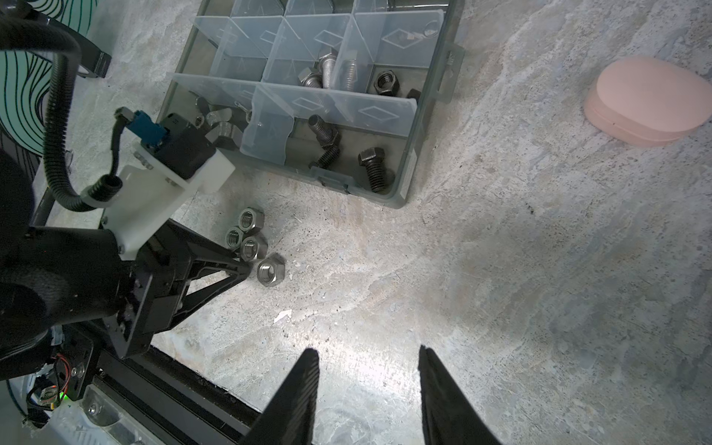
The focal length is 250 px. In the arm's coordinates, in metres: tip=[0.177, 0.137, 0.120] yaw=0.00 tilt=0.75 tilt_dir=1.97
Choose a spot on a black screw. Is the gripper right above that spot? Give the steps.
Black screw: at (372, 156)
Where the gripper would land: (412, 316)
Error right in the image ≈ -0.025 m
Error up in the image ≈ 0.123 m
Image right, in the arm's axes = (cos(yaw), sin(yaw)) = (cos(0.00), sin(0.00)) = (1.000, 0.000)
Image up, in the arm's axes = (-sin(yaw), cos(yaw)) = (0.000, 1.000)
Move = error right × image right + error up × image up = -0.025 × (1.000, 0.000) + 0.123 × (0.000, 1.000) = (-0.025, 0.123) m
Goal = tip + move = (0.177, 0.137) + (-0.025, 0.123) = (0.152, 0.260) m
Distance to move = √((-0.025)² + 0.123²) = 0.126 m
Lined up (within 0.02 m)? 0.126 ≥ 0.02, so no
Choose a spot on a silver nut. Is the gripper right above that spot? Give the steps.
Silver nut: at (253, 249)
Where the gripper would land: (412, 316)
Error right in the image ≈ -0.163 m
Error up in the image ≈ 0.056 m
Image right, in the arm's axes = (cos(yaw), sin(yaw)) = (cos(0.00), sin(0.00)) = (1.000, 0.000)
Image up, in the arm's axes = (-sin(yaw), cos(yaw)) = (0.000, 1.000)
Move = error right × image right + error up × image up = -0.163 × (1.000, 0.000) + 0.056 × (0.000, 1.000) = (-0.163, 0.056) m
Goal = tip + move = (0.177, 0.137) + (-0.163, 0.056) = (0.014, 0.193) m
Distance to move = √((-0.163)² + 0.056²) = 0.172 m
Lined up (within 0.02 m)? 0.172 ≥ 0.02, so no
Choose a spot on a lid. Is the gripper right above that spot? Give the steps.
Lid: at (658, 95)
Where the gripper would land: (412, 316)
Error right in the image ≈ 0.159 m
Error up in the image ≈ 0.130 m
Image right, in the arm's axes = (cos(yaw), sin(yaw)) = (cos(0.00), sin(0.00)) = (1.000, 0.000)
Image up, in the arm's axes = (-sin(yaw), cos(yaw)) = (0.000, 1.000)
Move = error right × image right + error up × image up = 0.159 × (1.000, 0.000) + 0.130 × (0.000, 1.000) = (0.159, 0.130) m
Goal = tip + move = (0.177, 0.137) + (0.159, 0.130) = (0.336, 0.267) m
Distance to move = √(0.159² + 0.130²) = 0.205 m
Lined up (within 0.02 m)? 0.205 ≥ 0.02, so no
